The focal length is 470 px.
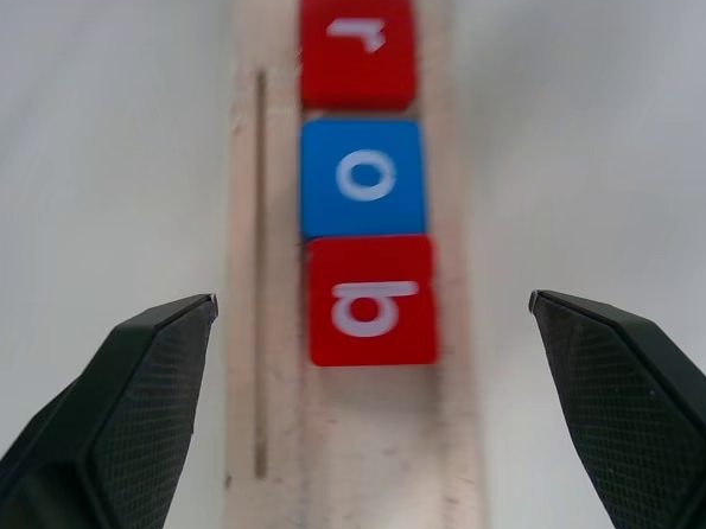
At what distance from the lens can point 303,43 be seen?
0.126 m

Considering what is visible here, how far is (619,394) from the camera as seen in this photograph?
0.234 ft

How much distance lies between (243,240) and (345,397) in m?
0.047

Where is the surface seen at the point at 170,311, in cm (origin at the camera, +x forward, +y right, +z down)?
(8.6, -3.4, 0.9)

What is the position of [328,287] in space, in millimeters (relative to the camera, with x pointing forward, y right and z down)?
(109, -6, 5)

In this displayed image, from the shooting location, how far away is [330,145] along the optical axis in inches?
4.69

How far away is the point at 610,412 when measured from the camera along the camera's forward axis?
74mm

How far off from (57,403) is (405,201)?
3.27 inches

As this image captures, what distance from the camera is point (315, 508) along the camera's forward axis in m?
0.109

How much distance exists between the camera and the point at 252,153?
0.124 meters

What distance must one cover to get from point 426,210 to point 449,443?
0.057 metres

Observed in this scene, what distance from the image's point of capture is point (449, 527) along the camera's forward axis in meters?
0.110

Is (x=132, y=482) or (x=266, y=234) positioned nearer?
(x=132, y=482)

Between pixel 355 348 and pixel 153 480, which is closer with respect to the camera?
pixel 153 480

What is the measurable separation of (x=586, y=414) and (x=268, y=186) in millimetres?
89

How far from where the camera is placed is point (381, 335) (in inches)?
4.22

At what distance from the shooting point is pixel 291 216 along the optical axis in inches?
4.75

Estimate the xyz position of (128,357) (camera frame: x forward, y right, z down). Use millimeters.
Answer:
(68, -33, 14)

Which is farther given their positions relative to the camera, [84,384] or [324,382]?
[324,382]

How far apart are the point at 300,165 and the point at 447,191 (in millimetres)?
39

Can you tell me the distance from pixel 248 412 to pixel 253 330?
0.77 inches
